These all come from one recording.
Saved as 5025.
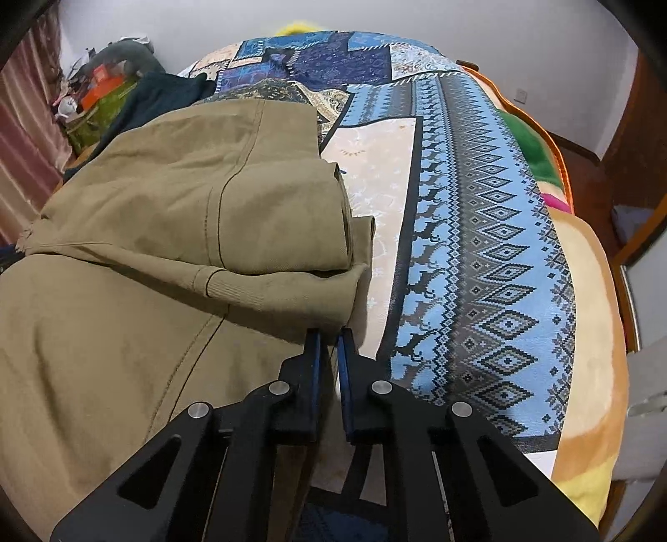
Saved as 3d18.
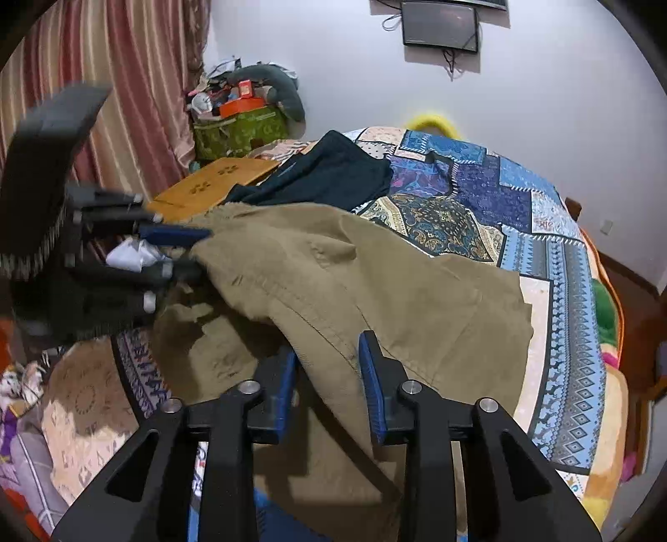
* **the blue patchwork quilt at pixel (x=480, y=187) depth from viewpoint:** 50.1 centimeters
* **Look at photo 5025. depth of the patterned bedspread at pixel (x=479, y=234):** 12.4 centimeters
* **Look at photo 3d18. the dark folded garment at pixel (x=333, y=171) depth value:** 50.4 centimeters
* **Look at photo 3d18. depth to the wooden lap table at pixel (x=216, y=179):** 75.9 centimeters
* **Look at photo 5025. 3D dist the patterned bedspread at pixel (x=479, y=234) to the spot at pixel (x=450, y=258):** 2.4 centimeters
